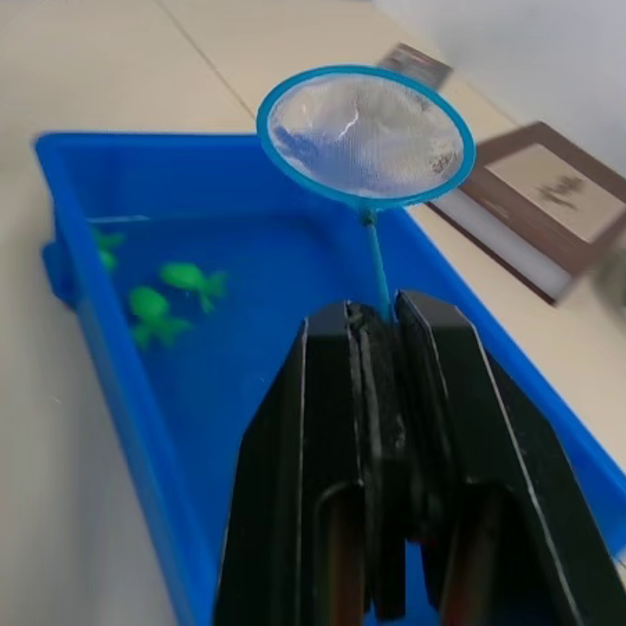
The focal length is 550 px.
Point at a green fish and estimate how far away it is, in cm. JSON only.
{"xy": [147, 303], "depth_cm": 28.5}
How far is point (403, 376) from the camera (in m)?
0.072
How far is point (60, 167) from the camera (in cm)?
27.2
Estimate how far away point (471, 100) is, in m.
0.716
